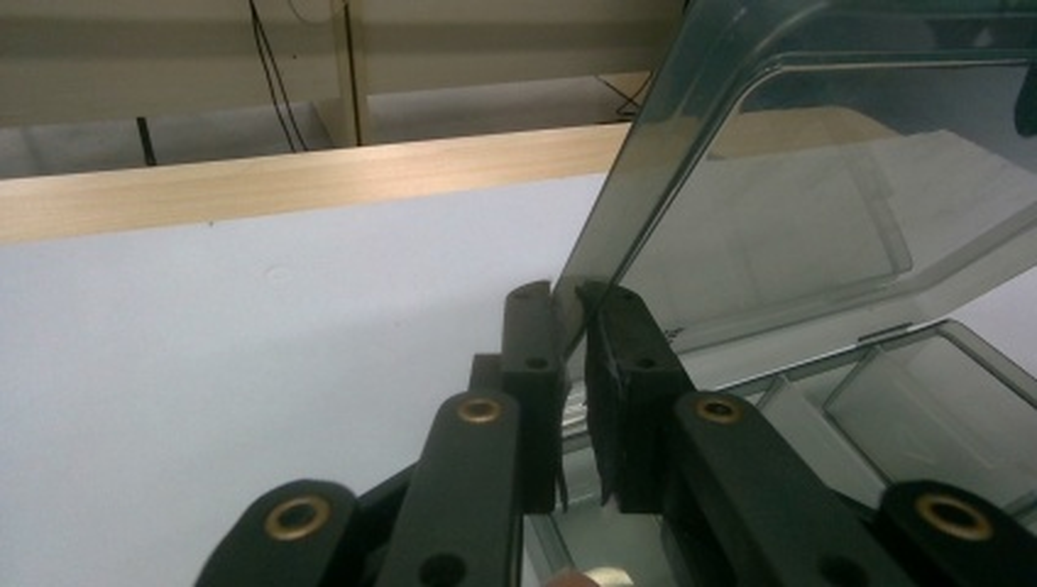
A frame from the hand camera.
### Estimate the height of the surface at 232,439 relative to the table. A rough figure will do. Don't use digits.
Zero centimetres.

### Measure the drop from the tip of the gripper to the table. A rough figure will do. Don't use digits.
Nine centimetres.

